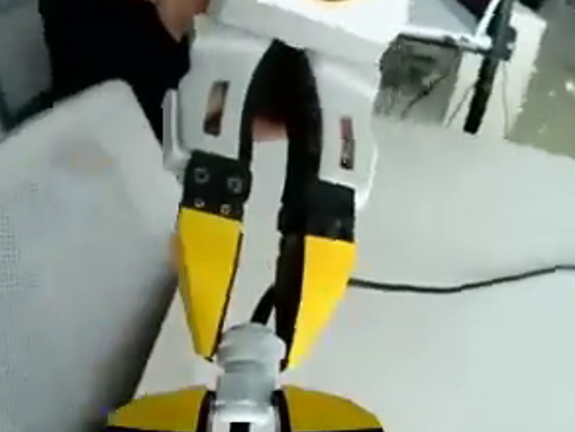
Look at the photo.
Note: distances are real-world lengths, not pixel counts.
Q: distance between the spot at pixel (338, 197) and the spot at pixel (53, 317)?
22.0cm
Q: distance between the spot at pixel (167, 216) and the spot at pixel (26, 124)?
15.9cm
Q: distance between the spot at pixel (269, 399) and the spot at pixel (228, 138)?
8.7cm
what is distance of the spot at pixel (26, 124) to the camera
24.1cm
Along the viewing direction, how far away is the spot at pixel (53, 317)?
25.4cm
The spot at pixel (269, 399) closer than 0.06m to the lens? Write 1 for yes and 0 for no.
0
